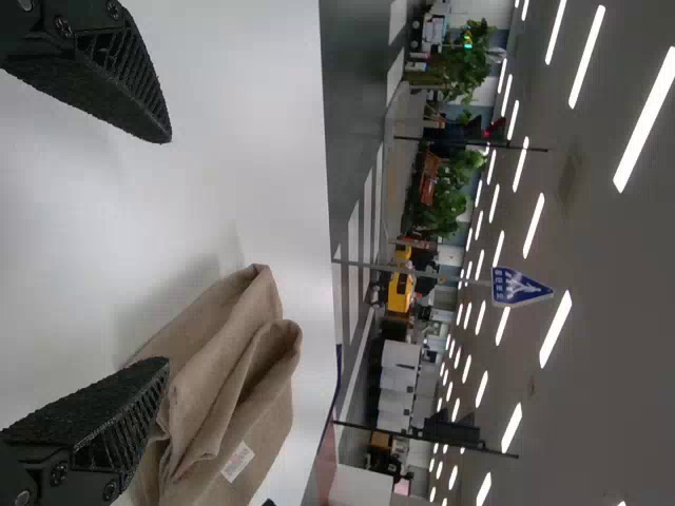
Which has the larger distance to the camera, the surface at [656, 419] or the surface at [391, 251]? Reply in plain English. Of the pair the surface at [656, 419] and the surface at [391, 251], the one farther out is the surface at [391, 251].
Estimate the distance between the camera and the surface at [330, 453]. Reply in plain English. The depth of the surface at [330, 453] is 5.74 metres.
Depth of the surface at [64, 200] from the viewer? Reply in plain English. The range from the camera to the surface at [64, 200] is 0.21 metres.
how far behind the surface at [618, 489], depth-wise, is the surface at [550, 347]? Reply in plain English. From the camera, the surface at [550, 347] is more distant than the surface at [618, 489] by 1.89 metres.
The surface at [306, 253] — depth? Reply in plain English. Looking through the camera, the surface at [306, 253] is about 0.62 metres away.
